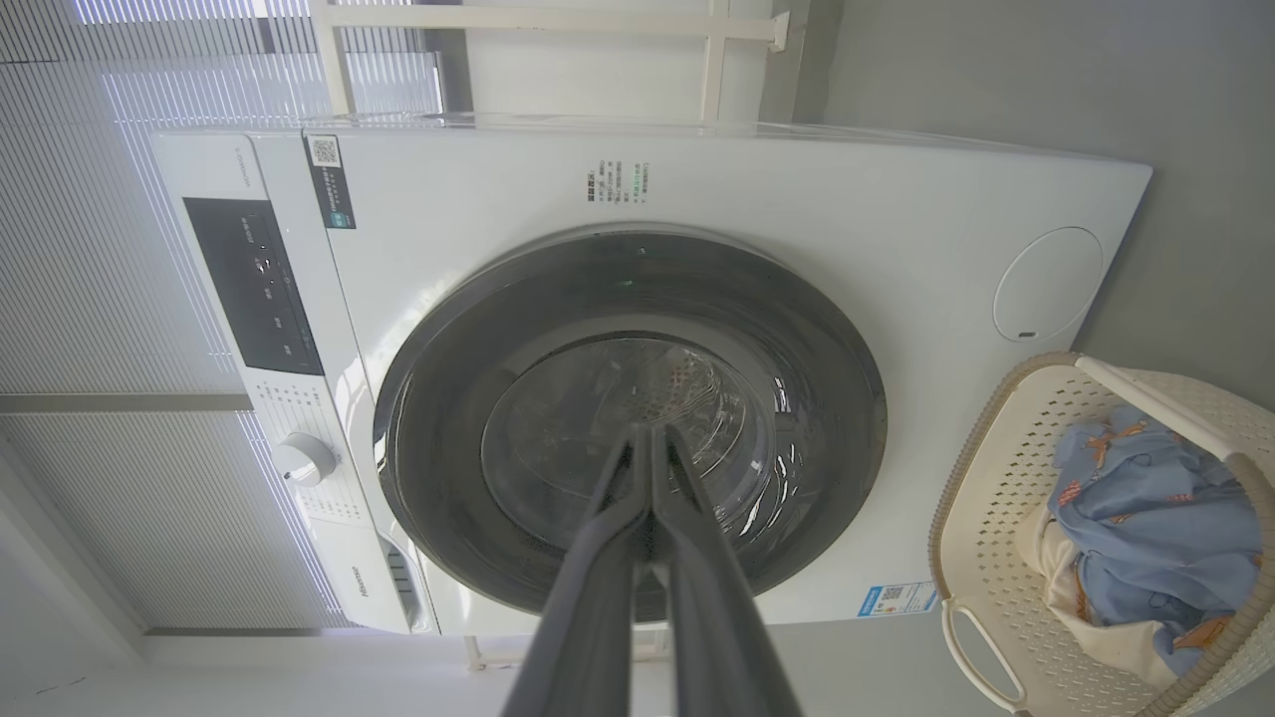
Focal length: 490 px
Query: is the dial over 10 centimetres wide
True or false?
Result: false
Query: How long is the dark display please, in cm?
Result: around 14.6 centimetres
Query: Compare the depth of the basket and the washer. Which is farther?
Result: the basket
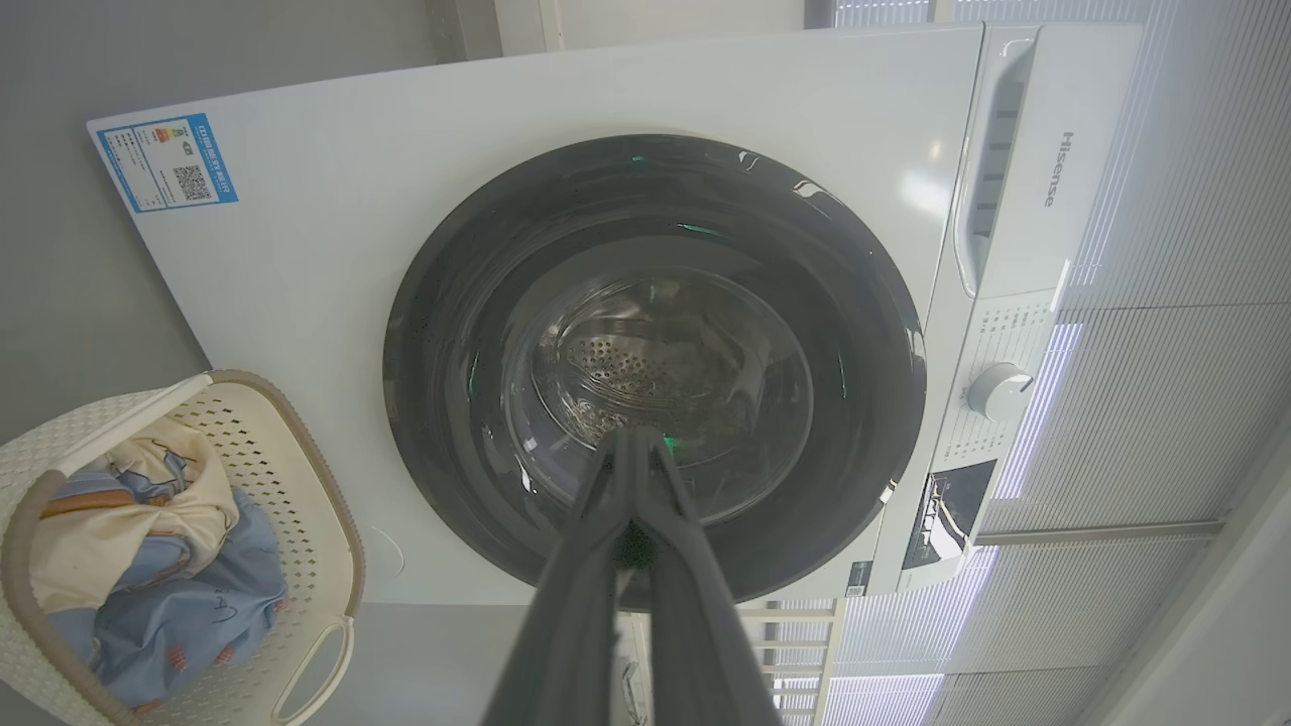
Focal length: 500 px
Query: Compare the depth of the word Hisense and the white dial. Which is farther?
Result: the white dial
